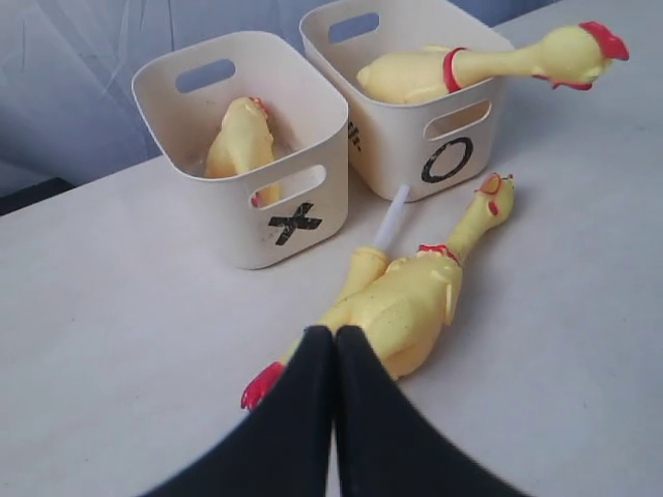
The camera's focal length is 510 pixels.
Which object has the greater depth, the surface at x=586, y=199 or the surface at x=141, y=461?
the surface at x=586, y=199
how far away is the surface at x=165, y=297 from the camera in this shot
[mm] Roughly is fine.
approx. 538 mm
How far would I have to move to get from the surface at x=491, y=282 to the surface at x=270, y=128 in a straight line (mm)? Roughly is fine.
approx. 348 mm
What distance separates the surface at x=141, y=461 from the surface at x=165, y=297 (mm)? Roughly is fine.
approx. 164 mm
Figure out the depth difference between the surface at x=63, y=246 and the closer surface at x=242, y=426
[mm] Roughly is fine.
approx. 524 mm
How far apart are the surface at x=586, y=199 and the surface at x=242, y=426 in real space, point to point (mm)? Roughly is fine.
approx. 591 mm
